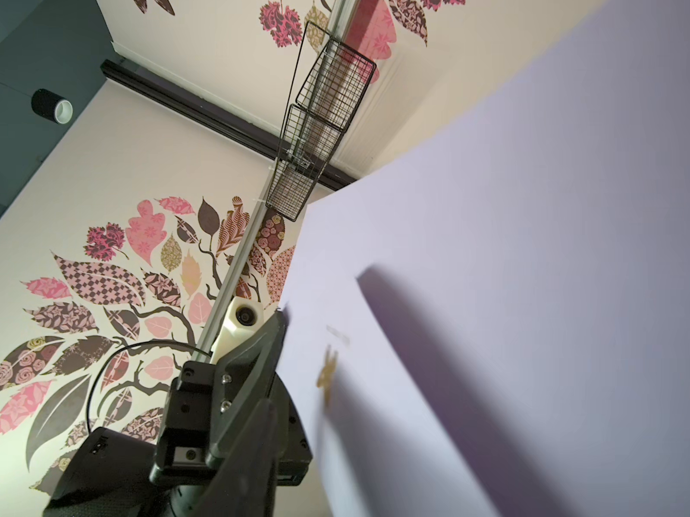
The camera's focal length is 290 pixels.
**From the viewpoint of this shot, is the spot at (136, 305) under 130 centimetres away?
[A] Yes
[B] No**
A

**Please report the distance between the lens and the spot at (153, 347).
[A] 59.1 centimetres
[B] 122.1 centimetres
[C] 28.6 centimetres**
A

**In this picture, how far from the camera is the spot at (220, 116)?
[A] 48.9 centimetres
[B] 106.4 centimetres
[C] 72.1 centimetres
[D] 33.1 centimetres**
C

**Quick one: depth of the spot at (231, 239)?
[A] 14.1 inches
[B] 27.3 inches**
B

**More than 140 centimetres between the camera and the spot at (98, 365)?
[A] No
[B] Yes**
A

